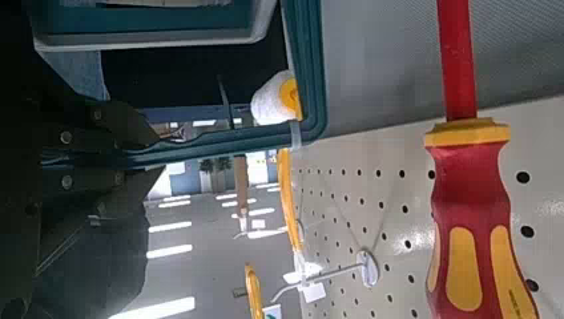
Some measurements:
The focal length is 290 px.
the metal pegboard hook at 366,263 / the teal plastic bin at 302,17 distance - 24 cm
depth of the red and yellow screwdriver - 9 cm
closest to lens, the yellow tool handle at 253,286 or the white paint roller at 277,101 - The white paint roller
